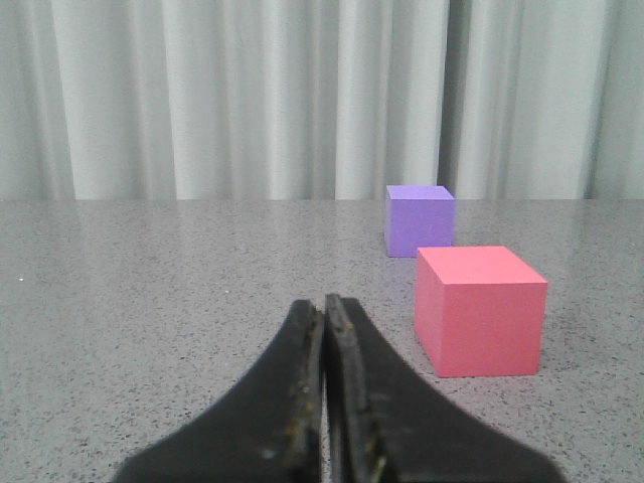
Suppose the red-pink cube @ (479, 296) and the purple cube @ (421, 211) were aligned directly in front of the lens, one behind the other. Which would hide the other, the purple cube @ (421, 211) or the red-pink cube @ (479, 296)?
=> the red-pink cube
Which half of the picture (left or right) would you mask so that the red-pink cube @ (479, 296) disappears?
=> right
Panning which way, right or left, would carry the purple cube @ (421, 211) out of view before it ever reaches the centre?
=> left
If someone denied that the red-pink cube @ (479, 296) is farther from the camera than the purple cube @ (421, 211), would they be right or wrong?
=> right
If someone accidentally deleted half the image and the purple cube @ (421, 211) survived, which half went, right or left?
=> left
